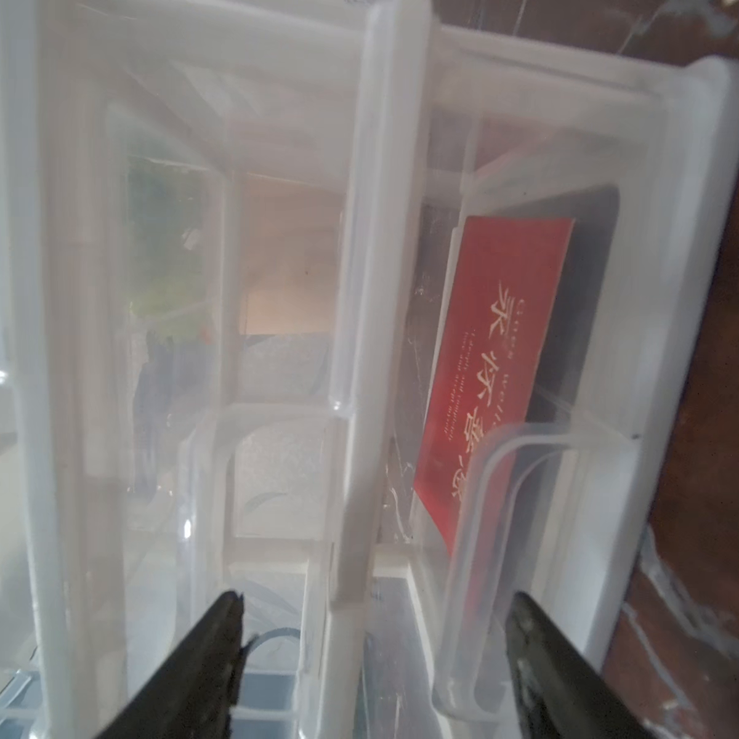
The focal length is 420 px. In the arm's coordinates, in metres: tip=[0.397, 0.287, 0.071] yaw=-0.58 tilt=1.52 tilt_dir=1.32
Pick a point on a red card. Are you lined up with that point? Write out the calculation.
Red card: pixel (496, 316)
Going straight down, the gripper lands at: (372, 609)
Offset right in the image ~ 0.016 m
Offset up in the image ~ 0.089 m
Image right, in the arm's axes = (cos(yaw), sin(yaw)) = (cos(-0.58), sin(-0.58)) = (0.836, -0.548)
Image up, in the arm's axes = (-sin(yaw), cos(yaw)) = (0.548, 0.836)
Move = offset right * image right + offset up * image up = 0.016 * (0.836, -0.548) + 0.089 * (0.548, 0.836) = (0.062, 0.066) m
Goal = tip + move = (0.397, 0.287) + (0.062, 0.066) = (0.459, 0.353) m
Length of the move = sqrt(0.062**2 + 0.066**2) = 0.091 m
Lined up (within 0.02 m)? 0.091 >= 0.02, so no
